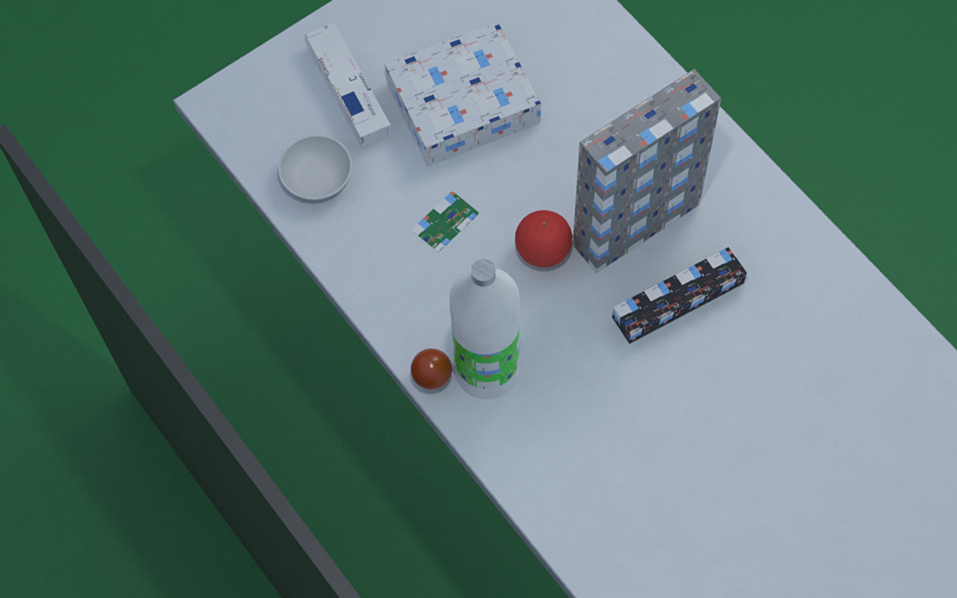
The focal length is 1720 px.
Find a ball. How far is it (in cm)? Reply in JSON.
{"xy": [431, 368], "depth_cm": 230.3}
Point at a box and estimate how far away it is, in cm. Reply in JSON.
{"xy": [463, 93], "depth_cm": 248.4}
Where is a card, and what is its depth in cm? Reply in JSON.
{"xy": [445, 221], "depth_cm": 245.8}
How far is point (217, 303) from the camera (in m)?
3.278
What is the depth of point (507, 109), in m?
2.471
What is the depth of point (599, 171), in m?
2.177
